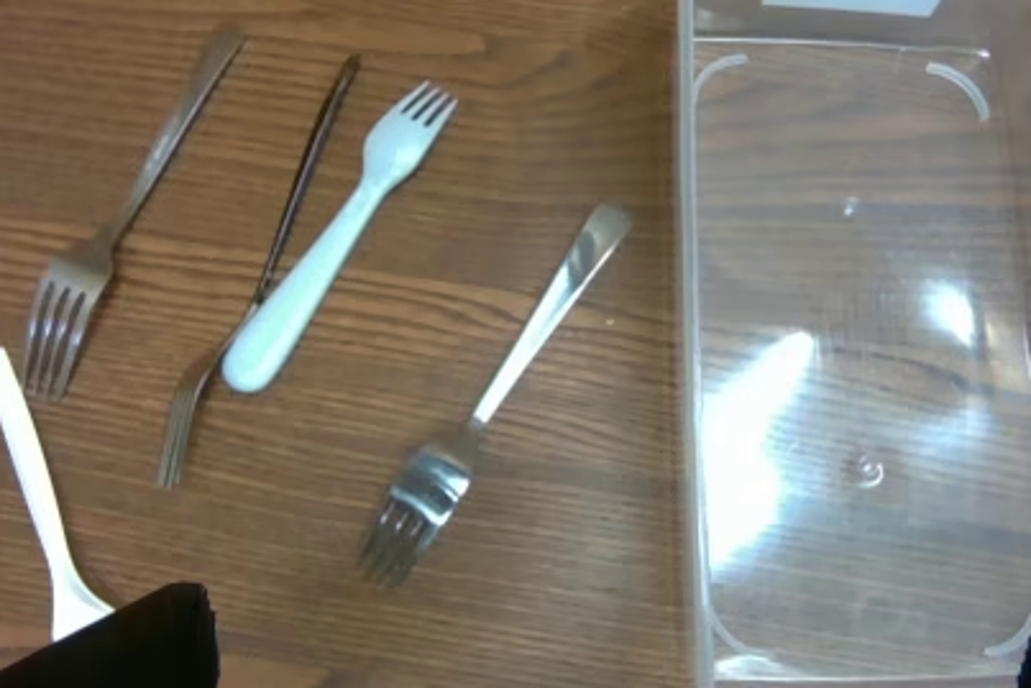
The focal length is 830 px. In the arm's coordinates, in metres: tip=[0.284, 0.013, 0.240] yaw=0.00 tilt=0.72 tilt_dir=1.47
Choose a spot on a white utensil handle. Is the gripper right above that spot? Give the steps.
White utensil handle: at (272, 331)
Spot straight below the gripper: (563, 571)
Error right in the image ≈ -0.124 m
Error up in the image ≈ 0.094 m
Image right, in the arm's axes = (cos(yaw), sin(yaw)) = (cos(0.00), sin(0.00)) = (1.000, 0.000)
Image up, in the arm's axes = (-sin(yaw), cos(yaw)) = (0.000, 1.000)
Move = error right × image right + error up × image up = -0.124 × (1.000, 0.000) + 0.094 × (0.000, 1.000) = (-0.124, 0.094) m
New position = tip + move = (0.284, 0.013) + (-0.124, 0.094) = (0.160, 0.107) m
Distance to move = √((-0.124)² + 0.094²) = 0.156 m
Lined up (within 0.02 m)? 0.156 ≥ 0.02, so no
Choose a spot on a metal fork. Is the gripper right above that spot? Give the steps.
Metal fork: at (431, 484)
Spot straight below the gripper: (563, 571)
Error right in the image ≈ -0.055 m
Error up in the image ≈ 0.034 m
Image right, in the arm's axes = (cos(yaw), sin(yaw)) = (cos(0.00), sin(0.00)) = (1.000, 0.000)
Image up, in the arm's axes = (-sin(yaw), cos(yaw)) = (0.000, 1.000)
Move = error right × image right + error up × image up = -0.055 × (1.000, 0.000) + 0.034 × (0.000, 1.000) = (-0.055, 0.034) m
New position = tip + move = (0.284, 0.013) + (-0.055, 0.034) = (0.229, 0.047) m
Distance to move = √((-0.055)² + 0.034²) = 0.065 m
Lined up (within 0.02 m)? 0.065 ≥ 0.02, so no
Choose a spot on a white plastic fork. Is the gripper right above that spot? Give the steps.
White plastic fork: at (402, 136)
Spot straight below the gripper: (563, 571)
Error right in the image ≈ -0.077 m
Error up in the image ≈ 0.184 m
Image right, in the arm's axes = (cos(yaw), sin(yaw)) = (cos(0.00), sin(0.00)) = (1.000, 0.000)
Image up, in the arm's axes = (-sin(yaw), cos(yaw)) = (0.000, 1.000)
Move = error right × image right + error up × image up = -0.077 × (1.000, 0.000) + 0.184 × (0.000, 1.000) = (-0.077, 0.184) m
New position = tip + move = (0.284, 0.013) + (-0.077, 0.184) = (0.207, 0.197) m
Distance to move = √((-0.077)² + 0.184²) = 0.199 m
Lined up (within 0.02 m)? 0.199 ≥ 0.02, so no
